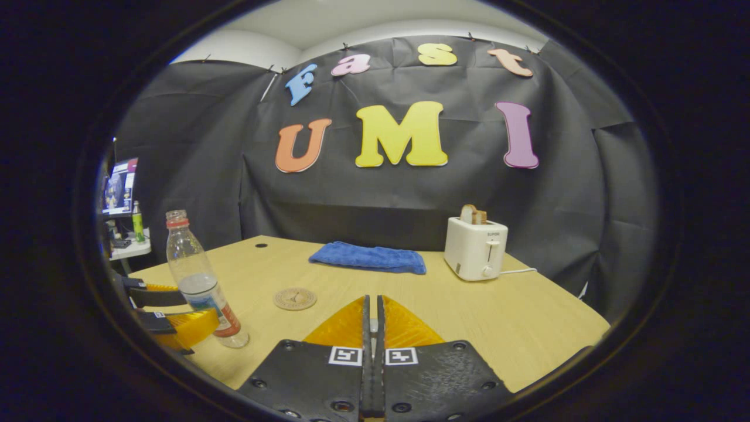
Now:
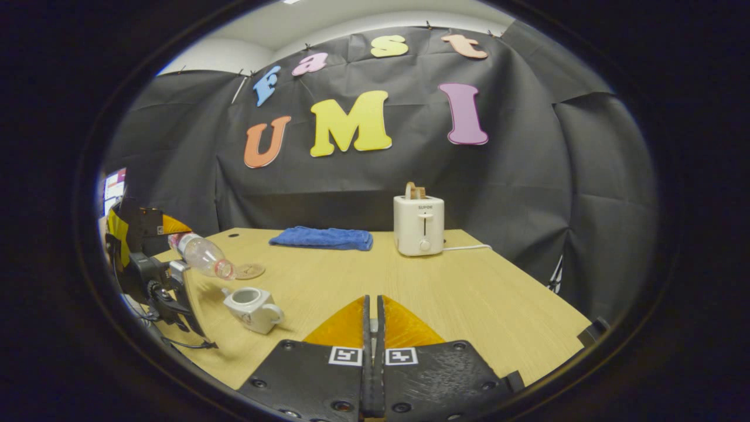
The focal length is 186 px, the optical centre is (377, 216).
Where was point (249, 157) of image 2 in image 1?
[282, 160]
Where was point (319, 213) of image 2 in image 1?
[362, 228]
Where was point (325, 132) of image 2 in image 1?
[373, 140]
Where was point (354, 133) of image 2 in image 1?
[407, 145]
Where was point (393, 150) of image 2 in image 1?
[448, 167]
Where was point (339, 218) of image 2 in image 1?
[385, 236]
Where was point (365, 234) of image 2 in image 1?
[416, 255]
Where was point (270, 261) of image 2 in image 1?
[318, 285]
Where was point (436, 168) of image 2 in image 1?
[489, 190]
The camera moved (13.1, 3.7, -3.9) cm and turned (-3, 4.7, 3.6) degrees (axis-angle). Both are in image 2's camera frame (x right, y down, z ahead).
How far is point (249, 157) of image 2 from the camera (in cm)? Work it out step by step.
Match in image 1: (282, 160)
Lens distortion: too large to triangulate
Estimated depth: about 79.3 cm
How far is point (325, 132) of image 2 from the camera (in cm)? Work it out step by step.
Match in image 1: (373, 140)
Lens distortion: too large to triangulate
Estimated depth: about 70.8 cm
